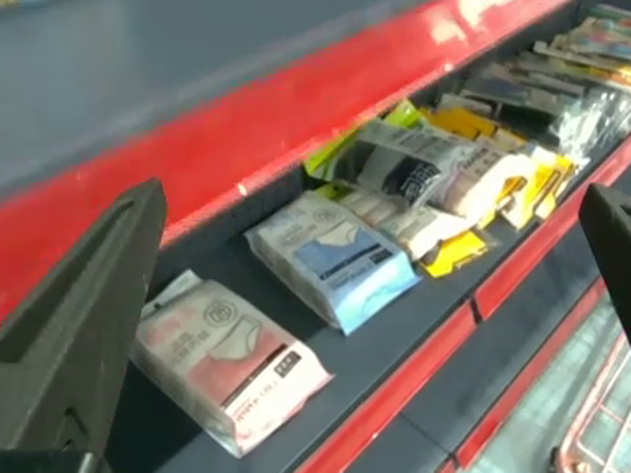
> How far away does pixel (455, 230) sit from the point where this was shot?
27.3 inches
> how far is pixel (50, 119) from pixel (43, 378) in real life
6.2 inches
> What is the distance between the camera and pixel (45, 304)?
3.7 inches
